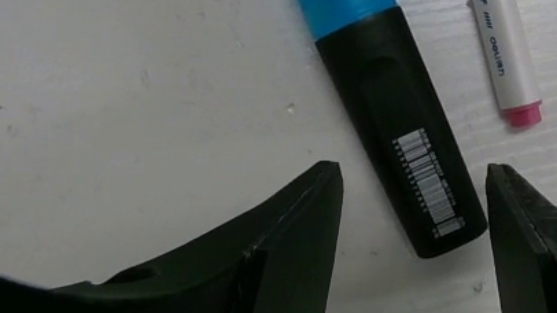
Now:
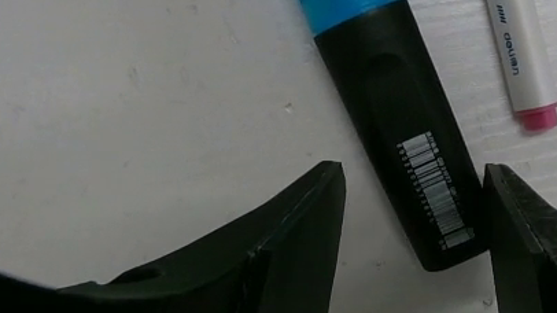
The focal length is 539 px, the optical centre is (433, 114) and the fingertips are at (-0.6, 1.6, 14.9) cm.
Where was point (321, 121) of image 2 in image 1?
[321, 120]
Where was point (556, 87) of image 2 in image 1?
[539, 87]
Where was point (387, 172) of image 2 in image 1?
[384, 166]
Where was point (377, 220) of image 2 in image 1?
[374, 211]
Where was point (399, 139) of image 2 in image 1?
[394, 135]
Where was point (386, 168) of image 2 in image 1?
[382, 162]
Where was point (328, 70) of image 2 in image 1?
[328, 72]
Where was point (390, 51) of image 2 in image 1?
[386, 54]
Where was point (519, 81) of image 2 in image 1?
[504, 82]
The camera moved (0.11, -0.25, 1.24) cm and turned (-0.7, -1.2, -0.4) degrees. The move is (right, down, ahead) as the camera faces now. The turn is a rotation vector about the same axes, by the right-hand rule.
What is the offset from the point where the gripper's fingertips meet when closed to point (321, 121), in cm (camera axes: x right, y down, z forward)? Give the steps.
Match in image 1: (321, 120)
Lens distortion: small
Corrected for the turn = (321, 120) rotated by (0.7, 1.2, 0.4) degrees = (333, 113)
Shift in x = 333 - 321 = 12 px
Pixels from centre = 333 - 433 = -100 px
Depth = (focal length * move right - pixels from centre * move ahead) / shift = (539 * 0.11 - (-100) * 1.24) / 12 = (59.29 - (-124)) / 12 = 183.29 / 12 = 15.3 cm
Right of the camera = (x - centre x) * depth / focal length = (321 - 433) * 15.3 / 539 = -3.2 cm
Down from the camera = (y - centre y) * depth / focal length = (121 - 114) * 15.3 / 539 = 0.2 cm
Offset = (right, down, depth) - fingertips = (-3.2, 0.2, 15.3) - (-0.6, 1.6, 14.9) = (-2.6, -1.4, 0.4) cm
Between the fingers? maybe
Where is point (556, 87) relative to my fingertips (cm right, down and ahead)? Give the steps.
Match in image 1: (539, 87)
Lens distortion: small
Corrected for the turn = (539, 87) rotated by (0.7, 1.2, 0.4) degrees = (551, 81)
Shift in y = 81 - 87 = -6 px, too small to triangulate
Depth ≈ 15.3 cm
Right of the camera = (x - centre x) * depth / focal length = (556 - 433) * 15.3 / 539 = 3.5 cm
Down from the camera = (y - centre y) * depth / focal length = (87 - 114) * 15.3 / 539 = -0.8 cm
Offset = (right, down, depth) - fingertips = (3.5, -0.8, 15.3) - (-0.6, 1.6, 14.9) = (4.1, -2.4, 0.4) cm
Between the fingers? no
